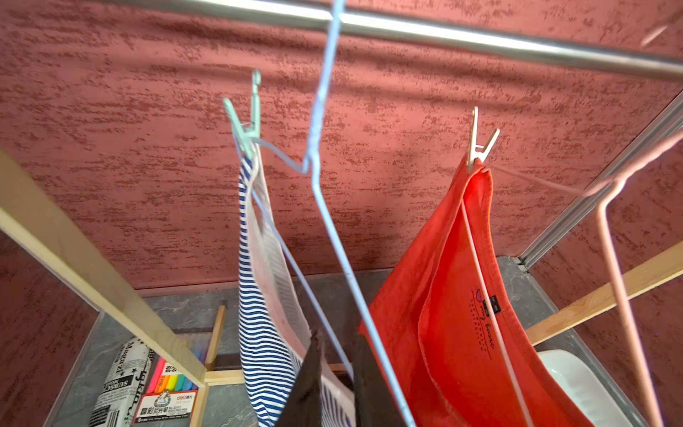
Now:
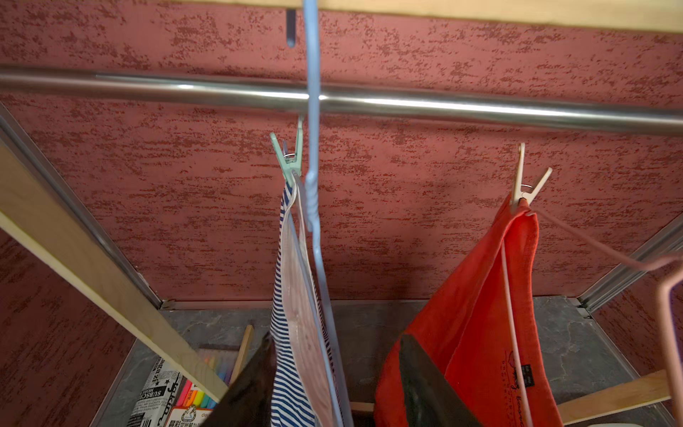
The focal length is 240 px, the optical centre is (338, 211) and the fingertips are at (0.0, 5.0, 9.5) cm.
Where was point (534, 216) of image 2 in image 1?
[489, 172]
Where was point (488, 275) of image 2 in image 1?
[451, 229]
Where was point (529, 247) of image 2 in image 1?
[486, 199]
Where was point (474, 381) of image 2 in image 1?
[444, 322]
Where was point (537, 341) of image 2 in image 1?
[499, 276]
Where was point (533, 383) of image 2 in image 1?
[500, 310]
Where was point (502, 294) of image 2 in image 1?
[465, 243]
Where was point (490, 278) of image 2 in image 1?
[452, 232]
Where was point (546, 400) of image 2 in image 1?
[513, 321]
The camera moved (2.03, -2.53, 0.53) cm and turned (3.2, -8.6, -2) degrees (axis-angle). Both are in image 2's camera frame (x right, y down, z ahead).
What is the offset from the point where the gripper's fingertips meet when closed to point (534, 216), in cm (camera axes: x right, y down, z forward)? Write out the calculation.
In image 1: (489, 172)
Lens distortion: small, but non-square pixels can throw off triangulation
Estimated depth ≈ 25.0 cm
Right of the camera = (x − centre x) × depth / focal length = (534 − 338) × 25.0 / 240 = 20.4 cm
Down from the camera = (y − centre y) × depth / focal length = (216 − 211) × 25.0 / 240 = 0.5 cm
From the fingertips = (right, down, depth) − fingertips = (20.4, 0.5, 25.0) − (0.0, 5.0, 9.5) = (20.4, -4.5, 15.5) cm
Would closing now pinch that exact spot? no
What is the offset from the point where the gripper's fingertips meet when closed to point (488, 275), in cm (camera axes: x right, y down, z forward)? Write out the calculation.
In image 1: (451, 229)
Lens distortion: small, but non-square pixels can throw off triangulation
Estimated depth ≈ 28.8 cm
Right of the camera ≈ 18.0 cm
Down from the camera ≈ 7.1 cm
From the fingertips = (right, down, depth) − fingertips = (18.0, 7.1, 28.8) − (0.0, 5.0, 9.5) = (18.0, 2.1, 19.3) cm
Would closing now pinch that exact spot? no
